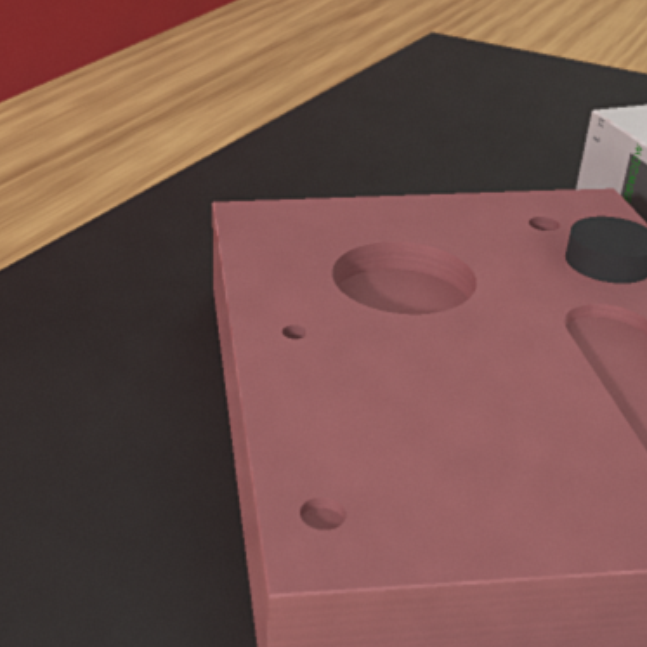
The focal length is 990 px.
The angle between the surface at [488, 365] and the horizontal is 0 degrees.
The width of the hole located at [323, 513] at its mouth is 1.0 cm.
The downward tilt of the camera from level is 33 degrees.
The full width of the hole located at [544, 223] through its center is 1.1 cm.
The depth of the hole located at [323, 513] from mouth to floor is 0.3 cm.
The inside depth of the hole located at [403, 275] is 1.0 cm.
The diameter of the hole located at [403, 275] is 4.5 cm.
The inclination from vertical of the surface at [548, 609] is 0 degrees.
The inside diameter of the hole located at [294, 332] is 0.7 cm.
